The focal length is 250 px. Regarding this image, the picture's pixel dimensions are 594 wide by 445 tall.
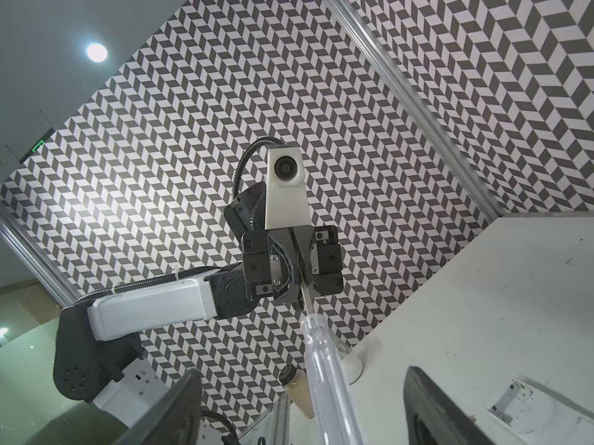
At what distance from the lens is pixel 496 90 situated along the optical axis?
468 mm

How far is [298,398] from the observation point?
1.767 feet

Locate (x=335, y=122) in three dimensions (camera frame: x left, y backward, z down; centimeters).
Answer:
(-10.7, -67.8, -24.9)

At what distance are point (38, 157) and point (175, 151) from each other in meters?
0.350

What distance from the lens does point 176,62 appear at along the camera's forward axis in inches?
25.97

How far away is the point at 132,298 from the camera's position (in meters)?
0.329

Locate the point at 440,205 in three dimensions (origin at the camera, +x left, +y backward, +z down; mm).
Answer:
(-398, -692, -43)

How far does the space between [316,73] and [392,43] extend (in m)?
0.189

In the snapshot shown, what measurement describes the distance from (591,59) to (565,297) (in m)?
0.296

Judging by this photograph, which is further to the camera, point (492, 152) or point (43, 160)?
point (43, 160)

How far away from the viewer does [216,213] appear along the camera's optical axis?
67.1 centimetres

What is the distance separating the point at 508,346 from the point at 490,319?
5.8 cm

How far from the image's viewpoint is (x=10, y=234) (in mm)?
644

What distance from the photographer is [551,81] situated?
382mm

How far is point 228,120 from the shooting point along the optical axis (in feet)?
2.190

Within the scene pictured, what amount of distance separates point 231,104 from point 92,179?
0.412 meters

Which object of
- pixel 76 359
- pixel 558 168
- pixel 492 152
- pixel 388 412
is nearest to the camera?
pixel 76 359

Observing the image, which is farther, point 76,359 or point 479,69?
point 479,69

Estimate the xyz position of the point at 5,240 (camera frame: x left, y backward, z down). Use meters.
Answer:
(0.749, -0.645, 0.044)

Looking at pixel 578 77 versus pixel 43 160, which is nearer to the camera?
pixel 578 77

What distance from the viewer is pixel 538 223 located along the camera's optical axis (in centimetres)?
47.4

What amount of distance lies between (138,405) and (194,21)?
2.592ft

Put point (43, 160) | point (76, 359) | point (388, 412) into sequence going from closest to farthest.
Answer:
point (76, 359), point (388, 412), point (43, 160)
